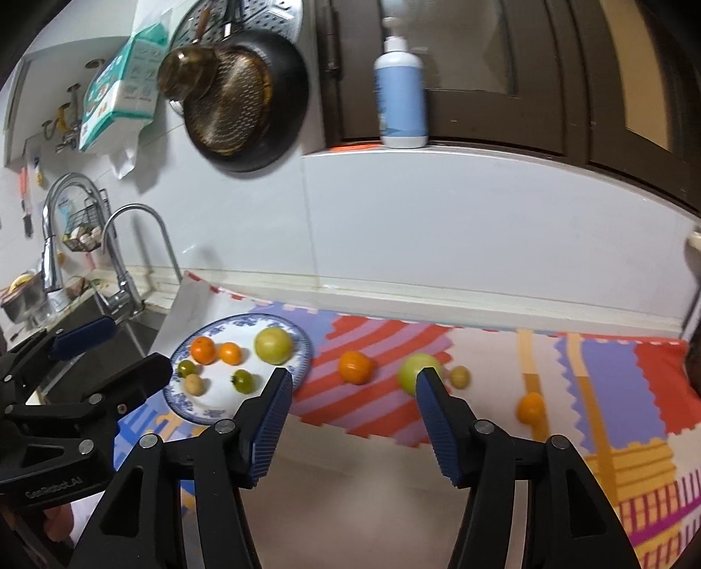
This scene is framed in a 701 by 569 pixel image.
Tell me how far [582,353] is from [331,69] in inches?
21.75

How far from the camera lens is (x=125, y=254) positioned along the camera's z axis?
61.4cm

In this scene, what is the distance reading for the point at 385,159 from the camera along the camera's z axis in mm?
313

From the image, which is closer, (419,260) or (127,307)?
(419,260)

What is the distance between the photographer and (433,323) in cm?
38.4

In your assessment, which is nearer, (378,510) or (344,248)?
(378,510)

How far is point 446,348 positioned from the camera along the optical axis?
0.35 metres

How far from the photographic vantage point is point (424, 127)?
0.30m

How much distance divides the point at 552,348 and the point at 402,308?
237 mm

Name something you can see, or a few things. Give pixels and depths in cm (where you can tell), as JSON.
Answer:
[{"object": "small tan fruit", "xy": [460, 377], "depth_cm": 28.0}, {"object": "small orange", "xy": [531, 407], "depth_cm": 21.9}, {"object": "large green fruit", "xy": [413, 372]}, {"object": "blue-and-white plate", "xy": [301, 354], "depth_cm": 34.9}, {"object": "large yellow-green fruit", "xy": [273, 346], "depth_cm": 32.8}]

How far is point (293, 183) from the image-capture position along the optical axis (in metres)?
0.37

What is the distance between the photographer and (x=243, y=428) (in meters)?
0.07

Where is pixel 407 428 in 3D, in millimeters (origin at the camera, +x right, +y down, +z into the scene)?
(59, 147, 252)

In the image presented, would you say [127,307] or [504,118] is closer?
[504,118]

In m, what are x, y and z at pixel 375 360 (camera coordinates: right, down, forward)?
(0.032, 0.097, 0.345)

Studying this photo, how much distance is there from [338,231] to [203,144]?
24.7 cm

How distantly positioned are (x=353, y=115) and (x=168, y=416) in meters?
0.49

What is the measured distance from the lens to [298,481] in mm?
205
